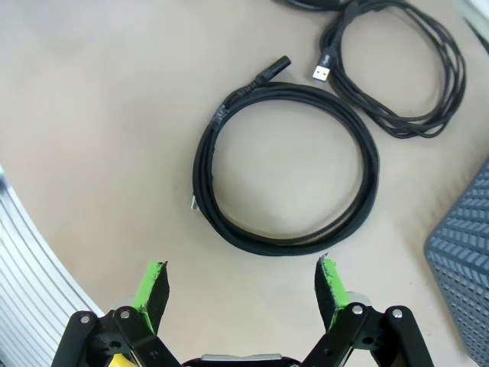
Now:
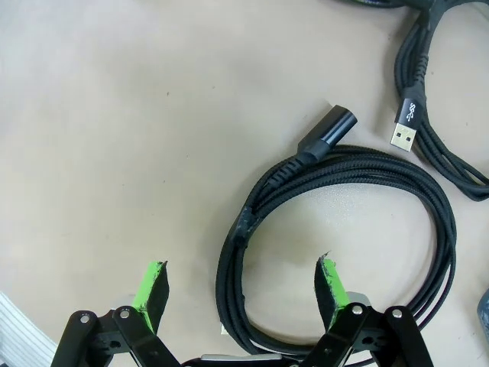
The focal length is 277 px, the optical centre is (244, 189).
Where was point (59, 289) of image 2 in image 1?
[68, 174]
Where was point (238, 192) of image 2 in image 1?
[218, 102]
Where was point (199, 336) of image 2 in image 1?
[170, 219]
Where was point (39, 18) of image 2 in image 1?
out of view
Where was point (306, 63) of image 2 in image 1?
[267, 37]
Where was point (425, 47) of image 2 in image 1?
[340, 29]
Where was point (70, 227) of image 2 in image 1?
[98, 120]
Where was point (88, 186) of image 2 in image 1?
[121, 92]
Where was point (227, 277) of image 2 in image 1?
[201, 153]
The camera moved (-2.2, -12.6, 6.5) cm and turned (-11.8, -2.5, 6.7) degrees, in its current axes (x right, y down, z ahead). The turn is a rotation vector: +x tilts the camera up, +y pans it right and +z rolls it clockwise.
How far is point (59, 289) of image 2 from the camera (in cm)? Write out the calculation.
In image 1: (68, 174)
Lens distortion: too large to triangulate
Estimated depth ≈ 17.8 cm
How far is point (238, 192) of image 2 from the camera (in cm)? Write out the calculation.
In image 1: (218, 102)
Lens distortion: small
Corrected for the turn = (218, 102) rotated by (11.8, 2.5, -6.7) degrees = (214, 38)
Disparity in y = 38 - 192 = -154 px
Pixels from centre = 38 - 189 = -151 px
Depth = (focal length · move down - pixels from centre · move ahead) / disparity = (277 · (-12.6) - (-151) · 6.5) / (-154) = (-3490.2 - (-981.5)) / (-154) = -2508.7 / (-154) = 16.3 cm
